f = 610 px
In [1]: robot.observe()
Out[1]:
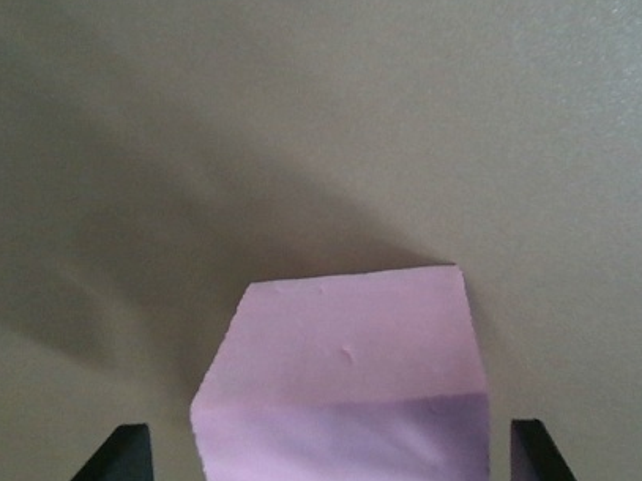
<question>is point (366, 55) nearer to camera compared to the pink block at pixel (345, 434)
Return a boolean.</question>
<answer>False</answer>
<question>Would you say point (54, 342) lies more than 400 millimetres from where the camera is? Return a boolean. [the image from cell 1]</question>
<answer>False</answer>
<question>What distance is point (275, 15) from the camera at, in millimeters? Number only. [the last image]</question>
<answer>156</answer>
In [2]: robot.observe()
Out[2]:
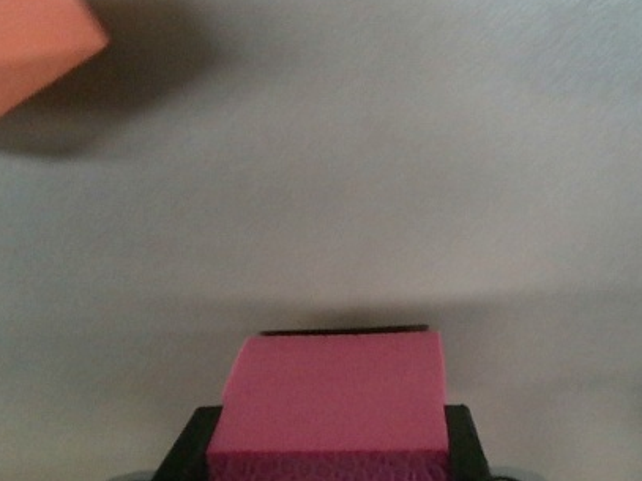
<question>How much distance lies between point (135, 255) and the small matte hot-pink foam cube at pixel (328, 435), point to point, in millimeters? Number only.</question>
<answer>87</answer>
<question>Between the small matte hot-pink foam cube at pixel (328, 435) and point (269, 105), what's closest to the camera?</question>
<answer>small matte hot-pink foam cube at pixel (328, 435)</answer>
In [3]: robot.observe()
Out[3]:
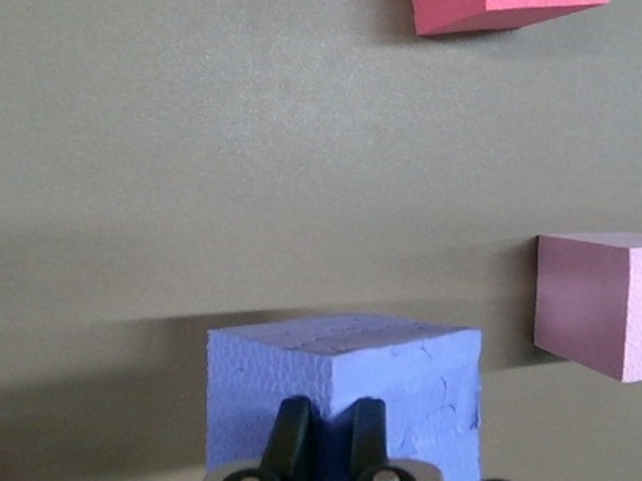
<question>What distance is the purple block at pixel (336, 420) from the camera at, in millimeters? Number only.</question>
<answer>156</answer>
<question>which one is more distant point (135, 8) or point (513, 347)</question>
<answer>point (513, 347)</answer>
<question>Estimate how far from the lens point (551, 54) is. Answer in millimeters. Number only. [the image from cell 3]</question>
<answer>295</answer>
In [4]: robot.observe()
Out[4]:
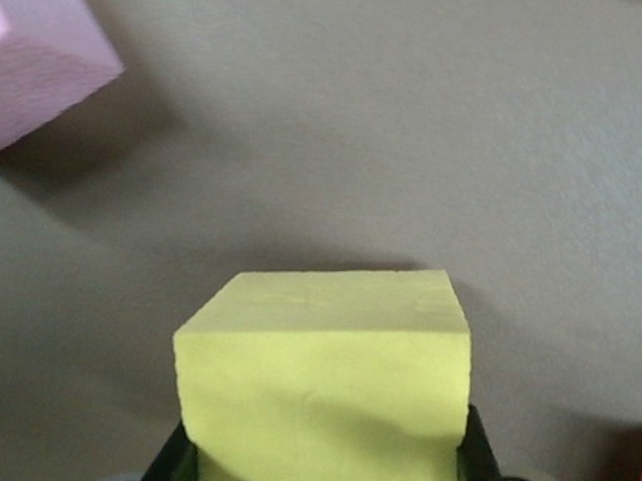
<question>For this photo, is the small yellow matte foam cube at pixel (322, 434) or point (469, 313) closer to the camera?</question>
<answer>small yellow matte foam cube at pixel (322, 434)</answer>
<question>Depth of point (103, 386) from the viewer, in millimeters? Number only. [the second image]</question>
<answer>211</answer>
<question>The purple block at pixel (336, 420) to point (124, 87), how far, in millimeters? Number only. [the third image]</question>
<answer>155</answer>
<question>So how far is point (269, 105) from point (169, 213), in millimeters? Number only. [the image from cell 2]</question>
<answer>45</answer>
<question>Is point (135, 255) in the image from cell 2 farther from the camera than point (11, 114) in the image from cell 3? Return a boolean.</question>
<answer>False</answer>
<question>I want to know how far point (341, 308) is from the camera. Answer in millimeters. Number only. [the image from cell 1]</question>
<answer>162</answer>
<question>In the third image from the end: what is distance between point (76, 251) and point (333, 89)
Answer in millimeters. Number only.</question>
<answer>94</answer>
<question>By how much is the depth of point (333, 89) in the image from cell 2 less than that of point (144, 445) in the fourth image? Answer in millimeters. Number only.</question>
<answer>53</answer>
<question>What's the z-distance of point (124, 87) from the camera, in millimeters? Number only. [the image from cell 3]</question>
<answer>239</answer>
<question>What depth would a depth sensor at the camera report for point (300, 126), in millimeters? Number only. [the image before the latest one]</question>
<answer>261</answer>
